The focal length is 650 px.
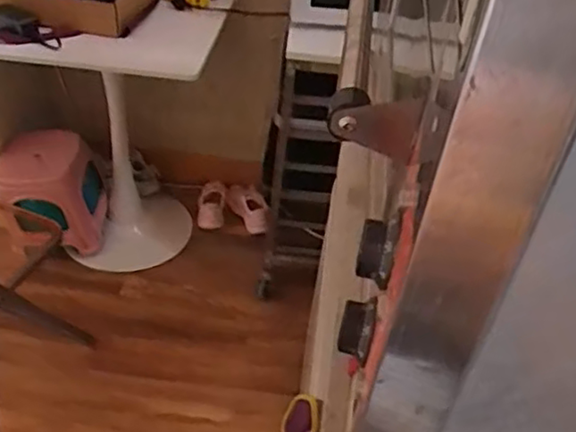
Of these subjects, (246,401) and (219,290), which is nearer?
(246,401)

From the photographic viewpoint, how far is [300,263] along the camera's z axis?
1.834 m

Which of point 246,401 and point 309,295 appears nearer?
point 246,401

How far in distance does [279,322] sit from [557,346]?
1523 millimetres

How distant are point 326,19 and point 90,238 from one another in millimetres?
881

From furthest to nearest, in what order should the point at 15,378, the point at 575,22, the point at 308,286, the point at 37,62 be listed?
the point at 308,286
the point at 15,378
the point at 37,62
the point at 575,22

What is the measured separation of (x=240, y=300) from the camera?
1.911 meters

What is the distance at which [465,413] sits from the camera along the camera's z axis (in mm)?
420

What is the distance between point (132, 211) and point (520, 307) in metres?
1.778

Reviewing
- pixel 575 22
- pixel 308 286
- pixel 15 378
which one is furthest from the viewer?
pixel 308 286

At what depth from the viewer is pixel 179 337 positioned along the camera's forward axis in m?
1.843

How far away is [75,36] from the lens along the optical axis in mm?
1462

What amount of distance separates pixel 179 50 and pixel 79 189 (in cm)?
59.1

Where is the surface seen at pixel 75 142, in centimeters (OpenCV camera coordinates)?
(-62.3, -21.5, 186.7)

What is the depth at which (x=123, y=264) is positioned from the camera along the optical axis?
191.6 centimetres

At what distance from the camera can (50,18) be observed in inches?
56.75

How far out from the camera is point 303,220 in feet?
5.770

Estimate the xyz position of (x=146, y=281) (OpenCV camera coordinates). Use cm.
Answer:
(-42.7, 19.8, 191.7)

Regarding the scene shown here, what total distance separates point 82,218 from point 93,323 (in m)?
0.309

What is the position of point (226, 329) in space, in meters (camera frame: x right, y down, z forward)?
(-0.182, 0.335, 1.880)

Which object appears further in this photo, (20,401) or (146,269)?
(146,269)

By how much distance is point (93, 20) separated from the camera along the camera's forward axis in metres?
1.450

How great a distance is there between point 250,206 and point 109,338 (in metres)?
0.617
